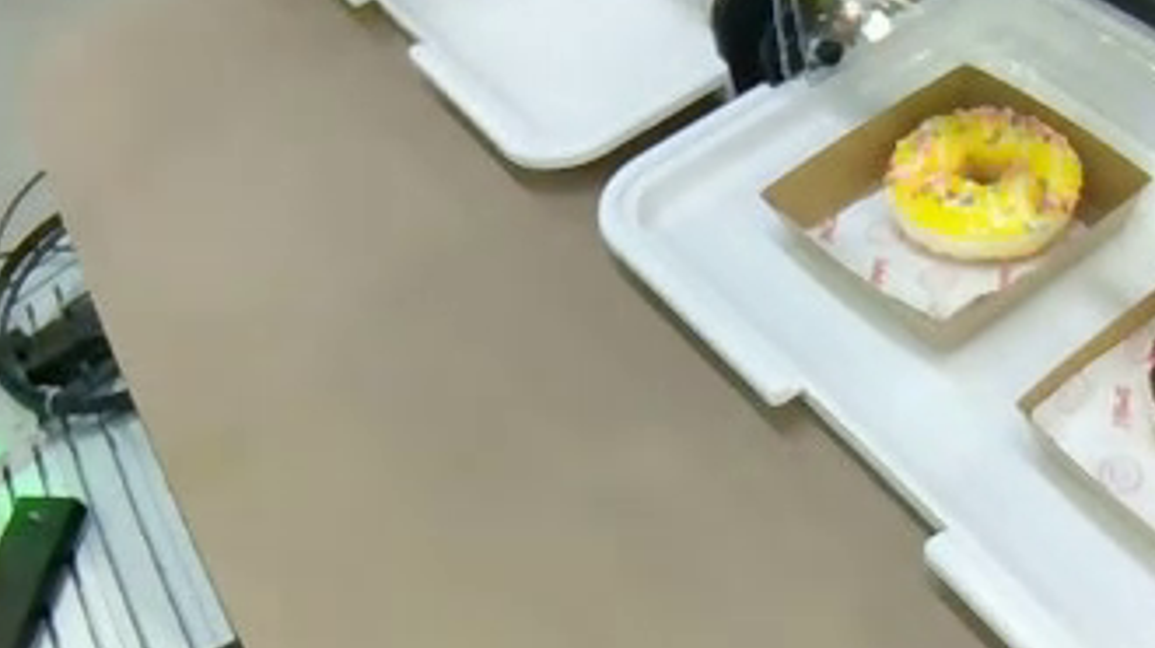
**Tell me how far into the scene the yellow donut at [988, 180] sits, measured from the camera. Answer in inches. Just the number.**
23.1

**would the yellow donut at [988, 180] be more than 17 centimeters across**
no

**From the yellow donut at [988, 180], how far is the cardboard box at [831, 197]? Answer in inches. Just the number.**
3.2

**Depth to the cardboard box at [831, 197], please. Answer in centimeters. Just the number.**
62.0

